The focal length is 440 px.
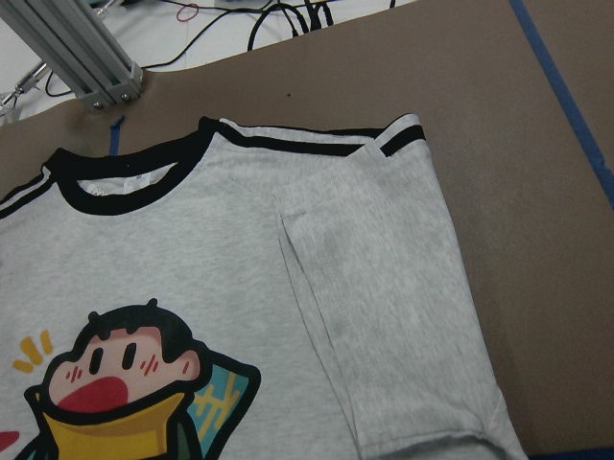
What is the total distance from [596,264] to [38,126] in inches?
21.46

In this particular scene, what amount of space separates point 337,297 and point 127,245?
0.192 m

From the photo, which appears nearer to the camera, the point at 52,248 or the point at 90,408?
the point at 90,408

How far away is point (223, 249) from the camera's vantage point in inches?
13.87

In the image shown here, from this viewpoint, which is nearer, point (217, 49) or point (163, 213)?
point (163, 213)

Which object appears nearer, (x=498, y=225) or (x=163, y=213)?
(x=498, y=225)

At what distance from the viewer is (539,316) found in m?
0.270

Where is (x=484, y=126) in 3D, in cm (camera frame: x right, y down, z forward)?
(13.8, -8.0, 34.5)

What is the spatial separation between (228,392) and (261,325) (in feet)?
0.160

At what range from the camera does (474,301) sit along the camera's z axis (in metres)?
0.288

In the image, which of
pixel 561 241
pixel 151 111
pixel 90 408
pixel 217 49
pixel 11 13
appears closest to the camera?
pixel 561 241

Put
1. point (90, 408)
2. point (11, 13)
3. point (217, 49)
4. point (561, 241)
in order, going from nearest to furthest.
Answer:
point (561, 241) < point (90, 408) < point (11, 13) < point (217, 49)

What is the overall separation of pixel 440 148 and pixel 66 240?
13.15 inches

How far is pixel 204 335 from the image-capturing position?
32.1 centimetres

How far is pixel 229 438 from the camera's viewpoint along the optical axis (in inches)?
11.13

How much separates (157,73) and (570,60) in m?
0.391

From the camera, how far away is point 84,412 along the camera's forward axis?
12.47 inches

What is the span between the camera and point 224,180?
38.4cm

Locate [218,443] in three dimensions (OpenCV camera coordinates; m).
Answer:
(-0.057, 0.137, 0.283)

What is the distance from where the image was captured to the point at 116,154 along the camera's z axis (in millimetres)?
438

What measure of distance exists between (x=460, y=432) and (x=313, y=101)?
0.956 feet

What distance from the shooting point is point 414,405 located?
0.262 meters

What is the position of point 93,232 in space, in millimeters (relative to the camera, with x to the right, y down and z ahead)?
(-191, 3, 395)
